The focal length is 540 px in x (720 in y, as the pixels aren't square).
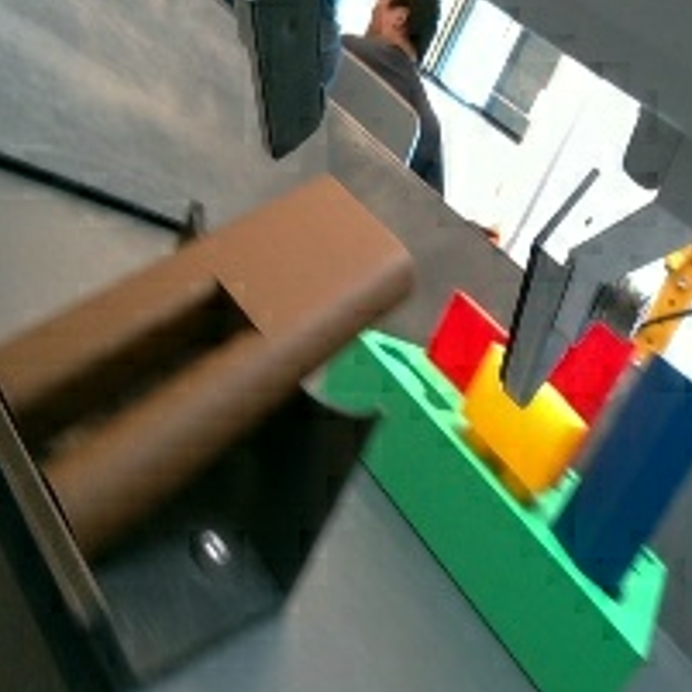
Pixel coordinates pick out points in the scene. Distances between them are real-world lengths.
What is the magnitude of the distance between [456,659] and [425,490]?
8.7cm

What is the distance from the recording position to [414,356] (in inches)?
17.23

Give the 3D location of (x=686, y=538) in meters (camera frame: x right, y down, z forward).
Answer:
(0.331, 0.141, 0.503)

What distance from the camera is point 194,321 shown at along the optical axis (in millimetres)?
205

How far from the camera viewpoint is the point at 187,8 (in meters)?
0.52

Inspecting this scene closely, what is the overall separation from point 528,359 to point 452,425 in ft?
0.78

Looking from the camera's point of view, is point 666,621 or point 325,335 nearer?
point 325,335

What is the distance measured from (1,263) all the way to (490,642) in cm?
29.7

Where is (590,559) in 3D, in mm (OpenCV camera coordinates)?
(138, 91, 296)

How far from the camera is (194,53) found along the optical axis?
1.698ft

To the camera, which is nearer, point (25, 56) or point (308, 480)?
point (308, 480)

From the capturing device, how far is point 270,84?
0.488 ft

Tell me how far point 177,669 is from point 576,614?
0.21m

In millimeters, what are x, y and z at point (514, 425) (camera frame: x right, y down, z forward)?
(102, 36, 321)

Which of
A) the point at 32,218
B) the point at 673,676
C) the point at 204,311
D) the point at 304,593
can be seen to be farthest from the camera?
the point at 673,676

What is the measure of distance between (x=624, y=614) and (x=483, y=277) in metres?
0.38

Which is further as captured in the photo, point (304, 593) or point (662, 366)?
point (662, 366)

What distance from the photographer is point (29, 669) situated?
0.15m

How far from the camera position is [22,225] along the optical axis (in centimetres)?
31.5

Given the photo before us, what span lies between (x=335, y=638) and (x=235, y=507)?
0.191 feet

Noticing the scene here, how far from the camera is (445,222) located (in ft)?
2.17

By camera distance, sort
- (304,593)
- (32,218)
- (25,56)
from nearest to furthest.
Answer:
(304,593)
(32,218)
(25,56)

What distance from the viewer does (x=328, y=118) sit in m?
0.74
